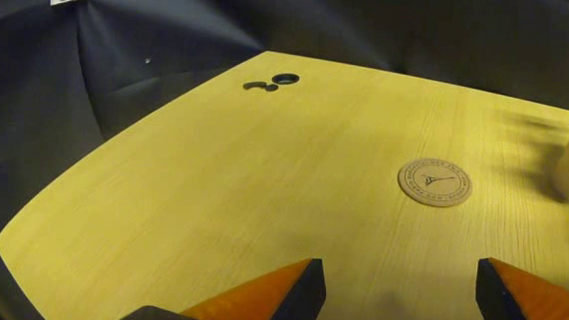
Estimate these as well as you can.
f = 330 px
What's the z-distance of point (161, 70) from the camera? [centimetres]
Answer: 71.7 centimetres
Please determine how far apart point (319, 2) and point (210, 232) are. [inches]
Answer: 19.9 inches
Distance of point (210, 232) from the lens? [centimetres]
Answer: 31.0 centimetres
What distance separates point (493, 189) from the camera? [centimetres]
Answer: 31.2 centimetres
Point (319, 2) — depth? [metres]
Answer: 0.555 metres
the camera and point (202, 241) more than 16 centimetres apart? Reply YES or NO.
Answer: YES
